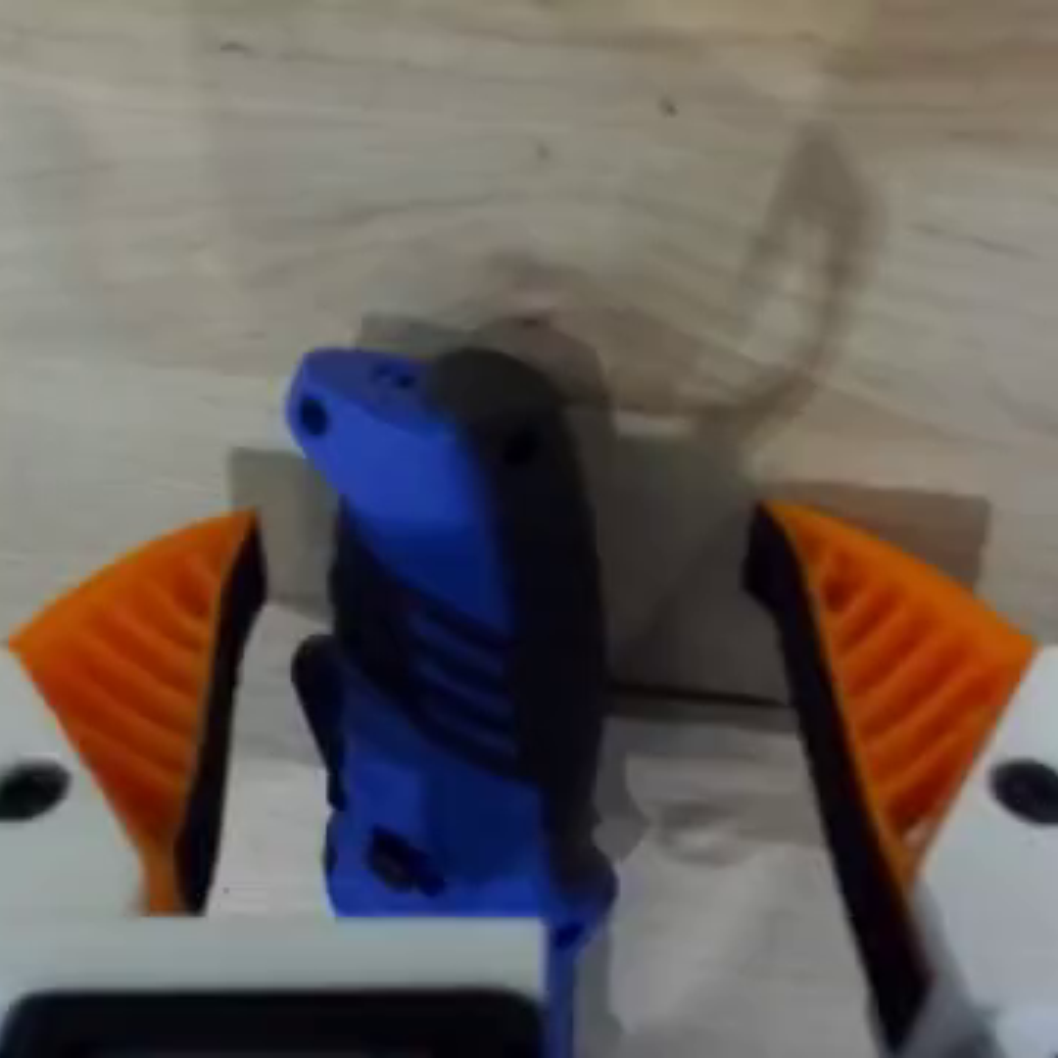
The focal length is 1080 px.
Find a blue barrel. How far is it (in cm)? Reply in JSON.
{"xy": [442, 677], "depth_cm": 17.5}
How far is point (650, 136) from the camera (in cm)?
17.4
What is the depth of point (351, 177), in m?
0.186
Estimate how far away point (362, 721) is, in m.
0.184
